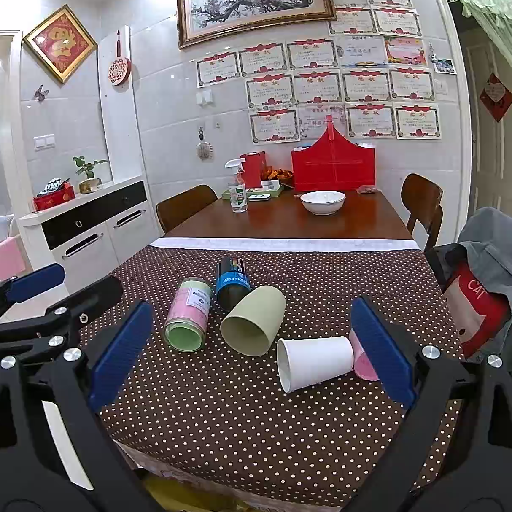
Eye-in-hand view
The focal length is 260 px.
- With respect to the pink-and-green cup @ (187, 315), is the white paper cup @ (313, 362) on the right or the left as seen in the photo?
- right
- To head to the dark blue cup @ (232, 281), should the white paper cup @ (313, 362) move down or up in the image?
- up
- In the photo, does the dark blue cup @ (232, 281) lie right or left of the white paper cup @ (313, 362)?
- left
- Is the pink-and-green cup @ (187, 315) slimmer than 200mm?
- yes
